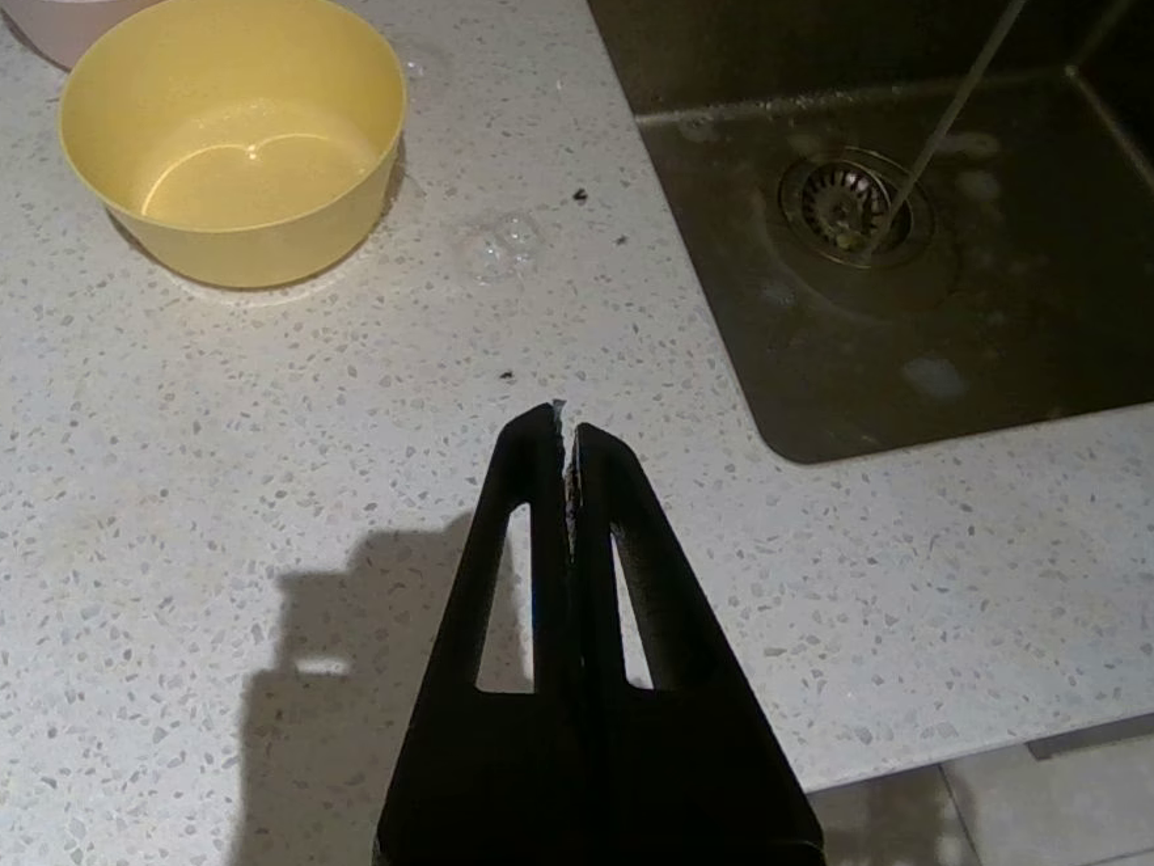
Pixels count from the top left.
If this photo were rotated 90 degrees counterclockwise, would the drain strainer near <836, 186> end up nearer the top or bottom?
Top
Pushing the yellow bowl near <231, 105> rightward: does that bring it nearer the image centre?
Yes
